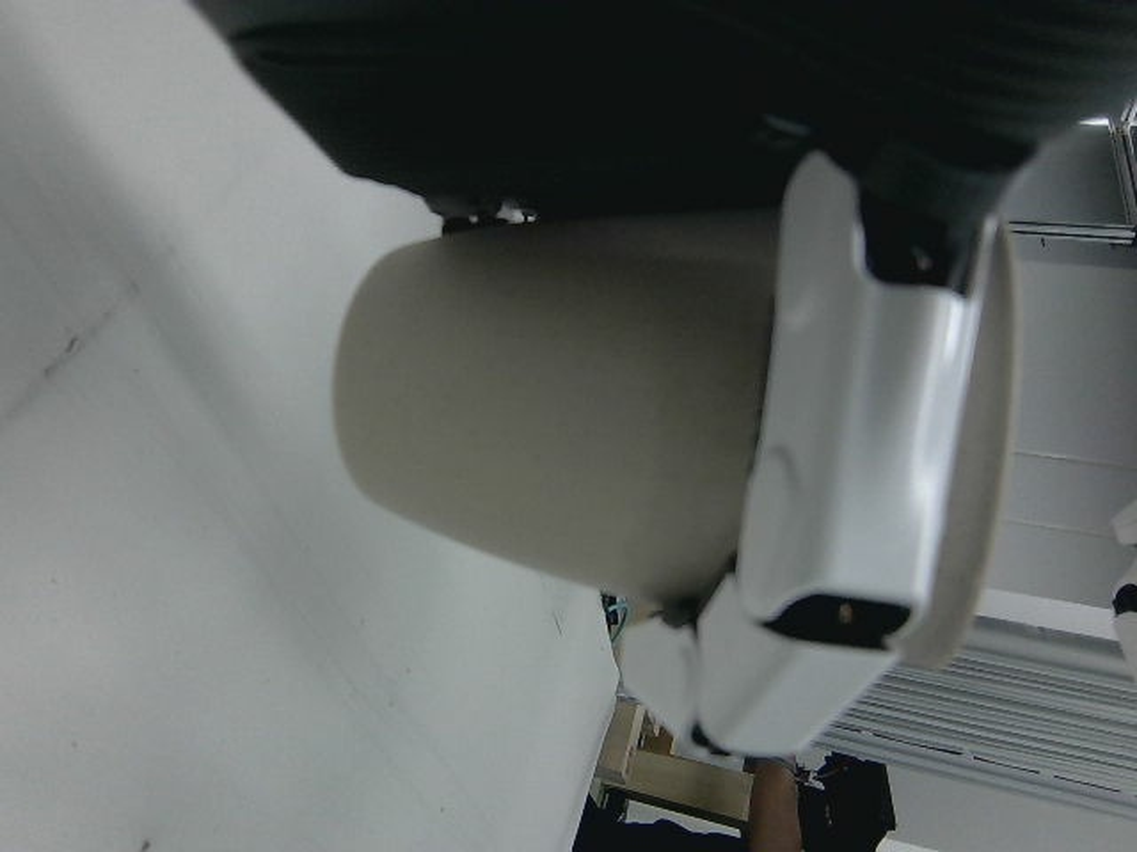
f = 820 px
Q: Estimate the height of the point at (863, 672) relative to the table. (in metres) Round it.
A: 0.29 m.
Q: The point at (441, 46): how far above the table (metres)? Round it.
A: 0.24 m.
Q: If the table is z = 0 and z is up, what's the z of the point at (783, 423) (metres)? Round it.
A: 0.28 m.
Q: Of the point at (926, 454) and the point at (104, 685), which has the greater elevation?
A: The point at (926, 454).
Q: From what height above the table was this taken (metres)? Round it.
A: 0.28 m.
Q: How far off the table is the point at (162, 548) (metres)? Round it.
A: 0.00 m.
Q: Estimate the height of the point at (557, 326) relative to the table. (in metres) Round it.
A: 0.24 m.
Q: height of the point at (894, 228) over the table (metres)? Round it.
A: 0.28 m.
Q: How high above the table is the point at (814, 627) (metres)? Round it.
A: 0.28 m.
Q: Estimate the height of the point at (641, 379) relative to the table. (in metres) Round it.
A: 0.26 m.
